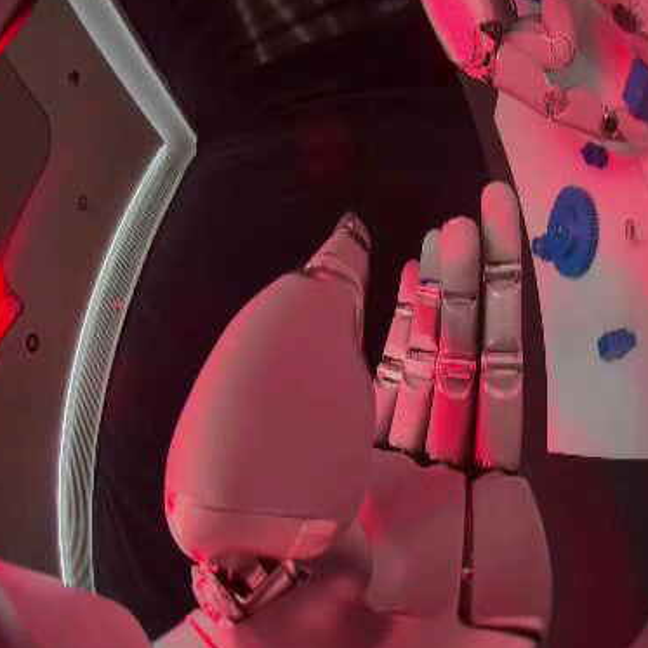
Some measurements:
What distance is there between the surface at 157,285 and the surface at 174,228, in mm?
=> about 263 mm
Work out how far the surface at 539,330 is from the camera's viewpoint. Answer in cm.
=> about 19.4 cm
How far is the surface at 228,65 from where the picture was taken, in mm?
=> about 941 mm
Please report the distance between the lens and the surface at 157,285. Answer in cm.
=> about 101.3 cm
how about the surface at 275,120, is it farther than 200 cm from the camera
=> nope
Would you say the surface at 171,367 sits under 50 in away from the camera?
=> yep
